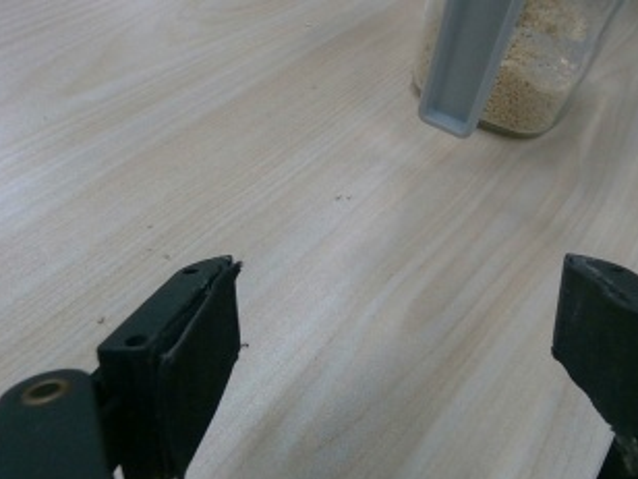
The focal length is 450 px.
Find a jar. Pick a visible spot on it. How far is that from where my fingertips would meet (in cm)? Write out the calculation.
Where the fingertips would meet: pixel (401, 278), depth: about 11.4 cm
Jar: pixel (504, 40), depth: about 13.7 cm
Ahead = object depth - fingertip depth = 13.7 - 11.4 = 2.3 cm
Right of the fingertips: about 3.4 cm
Down from the fingertips: about -7.1 cm
Straight-line distance = sqrt(ahead^2 + right^2 + down^2) = sqrt(2.3^2 + 3.4^2 + (-7.1)^2) = 8.2 cm
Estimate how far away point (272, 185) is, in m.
0.173
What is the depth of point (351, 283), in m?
0.151
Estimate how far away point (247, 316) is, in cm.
14.1
